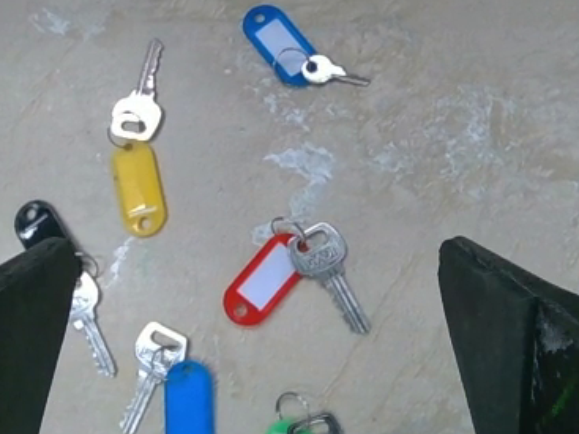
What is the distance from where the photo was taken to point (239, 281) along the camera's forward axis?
0.943 ft

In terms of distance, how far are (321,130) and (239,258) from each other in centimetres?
7.2

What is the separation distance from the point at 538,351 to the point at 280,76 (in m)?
0.223

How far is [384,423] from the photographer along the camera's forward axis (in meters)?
0.276

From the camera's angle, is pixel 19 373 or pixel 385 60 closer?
pixel 19 373

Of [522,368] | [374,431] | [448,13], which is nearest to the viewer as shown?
[522,368]

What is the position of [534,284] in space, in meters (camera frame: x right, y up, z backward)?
(0.043, -0.012, -0.113)

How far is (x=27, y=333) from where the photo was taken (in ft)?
0.390

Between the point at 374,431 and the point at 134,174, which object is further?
the point at 134,174

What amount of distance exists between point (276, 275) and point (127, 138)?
103 millimetres

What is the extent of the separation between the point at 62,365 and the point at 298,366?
0.375 ft

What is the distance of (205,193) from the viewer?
29.9 cm

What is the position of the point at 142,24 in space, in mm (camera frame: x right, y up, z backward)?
(-77, 101, -315)

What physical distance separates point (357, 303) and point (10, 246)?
0.175m

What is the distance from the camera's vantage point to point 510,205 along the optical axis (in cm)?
28.2

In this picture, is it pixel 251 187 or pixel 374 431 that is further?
pixel 251 187

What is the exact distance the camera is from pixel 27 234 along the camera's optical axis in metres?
0.305

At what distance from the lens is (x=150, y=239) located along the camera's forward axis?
30.0 cm

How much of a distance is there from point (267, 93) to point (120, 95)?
0.250 ft

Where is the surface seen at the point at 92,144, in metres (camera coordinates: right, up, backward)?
(-0.101, 0.037, -0.310)

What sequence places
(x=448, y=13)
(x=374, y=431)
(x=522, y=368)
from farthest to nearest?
(x=448, y=13) > (x=374, y=431) > (x=522, y=368)

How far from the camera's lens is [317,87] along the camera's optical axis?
0.983 feet

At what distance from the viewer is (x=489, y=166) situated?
0.936 ft
